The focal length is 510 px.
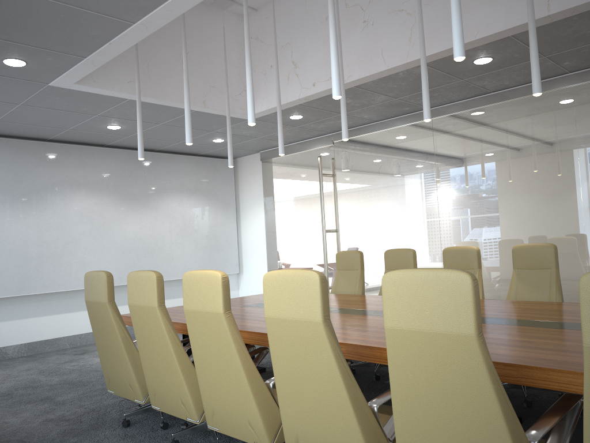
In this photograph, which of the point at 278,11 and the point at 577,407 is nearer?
the point at 577,407

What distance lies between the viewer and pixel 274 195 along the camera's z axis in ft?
34.3

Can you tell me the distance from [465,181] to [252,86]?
4.19 metres

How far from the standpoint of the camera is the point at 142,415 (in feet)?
15.9

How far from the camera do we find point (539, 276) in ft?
16.8

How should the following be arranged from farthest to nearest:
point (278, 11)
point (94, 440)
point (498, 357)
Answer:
point (278, 11)
point (94, 440)
point (498, 357)

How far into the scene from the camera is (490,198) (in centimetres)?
729

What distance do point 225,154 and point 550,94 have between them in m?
6.37

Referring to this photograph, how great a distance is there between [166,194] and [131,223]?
36.7 inches

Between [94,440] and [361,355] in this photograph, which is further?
[94,440]

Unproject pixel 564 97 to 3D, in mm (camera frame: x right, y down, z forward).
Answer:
(3472, -1593, 6585)

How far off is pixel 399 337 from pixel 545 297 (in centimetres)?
342

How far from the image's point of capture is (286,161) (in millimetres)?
10194

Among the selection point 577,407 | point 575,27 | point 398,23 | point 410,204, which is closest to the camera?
point 577,407

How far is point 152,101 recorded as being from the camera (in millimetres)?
6666

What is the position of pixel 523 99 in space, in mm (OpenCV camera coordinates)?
(3106, -1657, 6948)

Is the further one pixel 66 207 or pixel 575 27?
pixel 66 207

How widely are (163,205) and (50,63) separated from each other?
490cm

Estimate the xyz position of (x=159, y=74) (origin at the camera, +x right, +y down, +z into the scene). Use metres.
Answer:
(-1.75, -1.89, 6.60)

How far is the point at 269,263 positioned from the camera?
10.6 metres

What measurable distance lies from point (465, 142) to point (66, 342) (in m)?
7.21

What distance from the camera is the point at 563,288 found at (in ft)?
21.7

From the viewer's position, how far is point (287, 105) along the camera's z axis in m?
7.20
